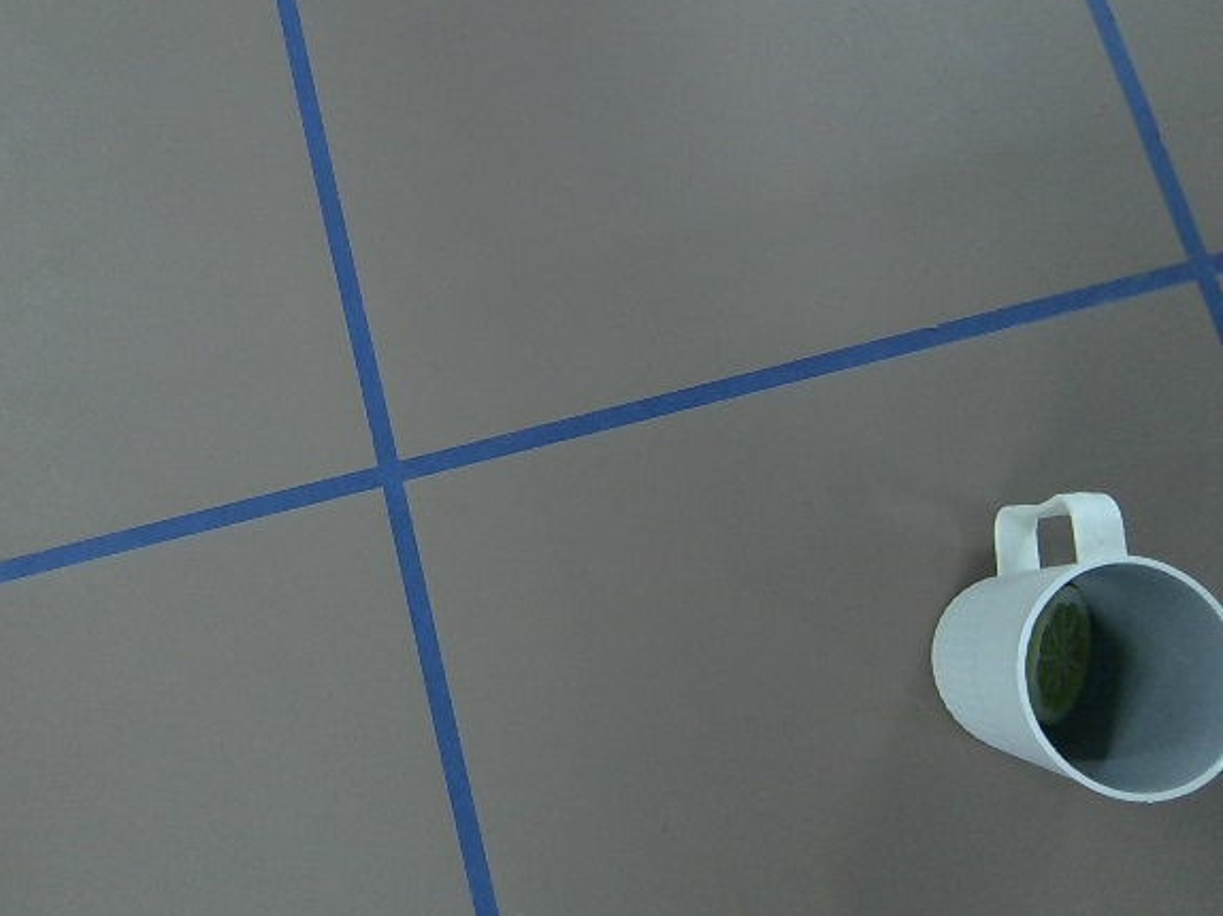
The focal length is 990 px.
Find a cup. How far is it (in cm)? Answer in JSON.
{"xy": [1140, 738], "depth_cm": 39.5}
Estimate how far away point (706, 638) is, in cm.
45.2
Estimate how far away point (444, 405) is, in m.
0.475
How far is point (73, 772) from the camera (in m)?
0.448
